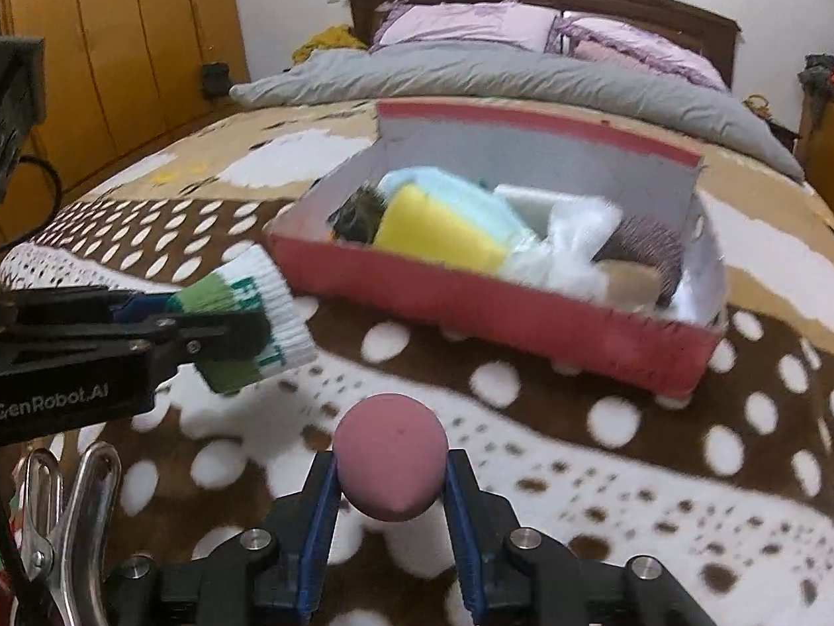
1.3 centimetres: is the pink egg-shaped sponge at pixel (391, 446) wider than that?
yes

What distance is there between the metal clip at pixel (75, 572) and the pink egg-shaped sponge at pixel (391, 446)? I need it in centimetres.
8.8 centimetres

